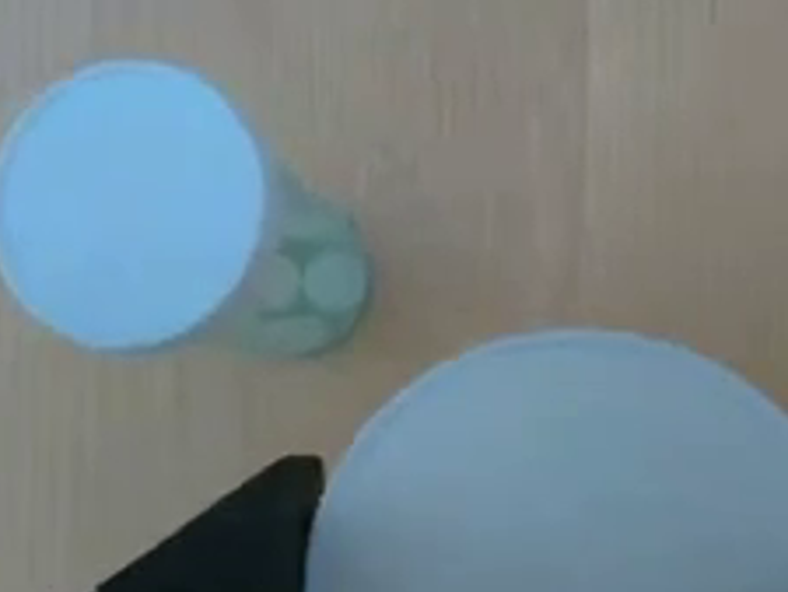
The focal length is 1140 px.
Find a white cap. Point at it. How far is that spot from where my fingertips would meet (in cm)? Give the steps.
Where the fingertips would meet: at (580, 528), depth ≈ 11.0 cm
White cap: at (127, 215), depth ≈ 10.3 cm
Forward = object depth - fingertip depth = 10.3 - 11.0 = -0.7 cm
Right of the fingertips ≈ -4.2 cm
Down from the fingertips ≈ -2.9 cm
Distance = √(forward² + right² + down²) = √((-0.7)² + (-4.2)² + (-2.9)²) = 5.2 cm
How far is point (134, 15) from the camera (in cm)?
16.7
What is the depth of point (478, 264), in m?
0.160
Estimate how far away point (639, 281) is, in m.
0.158
